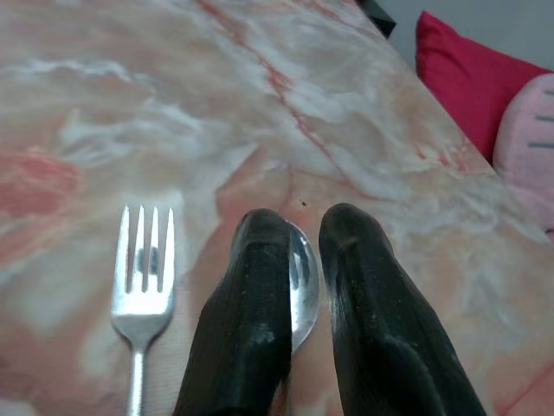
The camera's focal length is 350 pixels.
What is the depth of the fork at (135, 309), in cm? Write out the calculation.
True size ≈ 2.3 cm
Edge pixels: (112, 308), (171, 313)
Size in pixels = √((171 - 112)² + (313 - 308)²) = 59 px
Depth = focal length · true size / size in pixels = 350 · 2.3 / 59 = 13.6 cm
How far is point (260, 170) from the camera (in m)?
0.215
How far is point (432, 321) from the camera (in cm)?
6.2
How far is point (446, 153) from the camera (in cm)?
30.6
